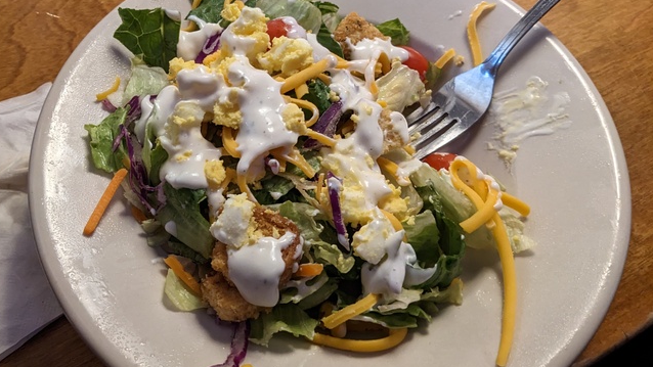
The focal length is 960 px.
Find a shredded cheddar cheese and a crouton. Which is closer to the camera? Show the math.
Shredded cheddar cheese: at (474, 31), depth ~ 40.8 cm
Crouton: at (226, 300), depth ~ 33.0 cm
Comparison: 33.0 < 40.8
Answer: crouton
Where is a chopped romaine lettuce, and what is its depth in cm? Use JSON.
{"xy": [148, 35], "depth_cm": 40.1}
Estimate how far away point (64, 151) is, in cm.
36.0
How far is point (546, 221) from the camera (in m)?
0.350
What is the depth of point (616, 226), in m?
0.338
